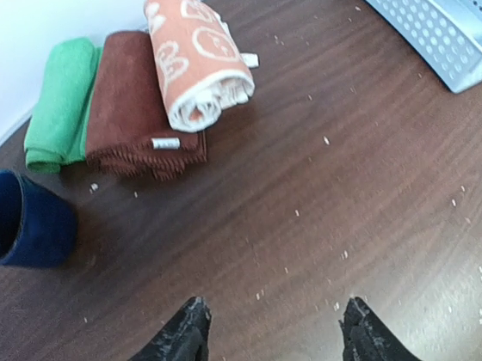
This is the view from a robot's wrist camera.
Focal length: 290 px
Input: Would a gripper entering from the left border of the photo reach the dark blue mug sooner than one entering from the right border?
Output: yes
Input: If each half of the frame held a separate inventory, which half's inventory, left or right, would be missing the maroon towel at (127, 111)?
Output: right
